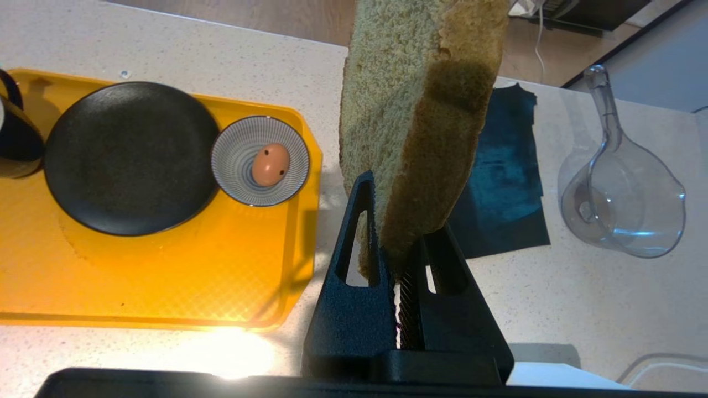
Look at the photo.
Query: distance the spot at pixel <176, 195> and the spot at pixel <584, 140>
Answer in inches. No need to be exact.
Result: 24
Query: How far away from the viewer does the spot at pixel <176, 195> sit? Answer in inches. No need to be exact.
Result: 17
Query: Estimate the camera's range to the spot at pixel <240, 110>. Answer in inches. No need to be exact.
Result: 18
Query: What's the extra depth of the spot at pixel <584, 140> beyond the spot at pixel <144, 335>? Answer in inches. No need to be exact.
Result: 7
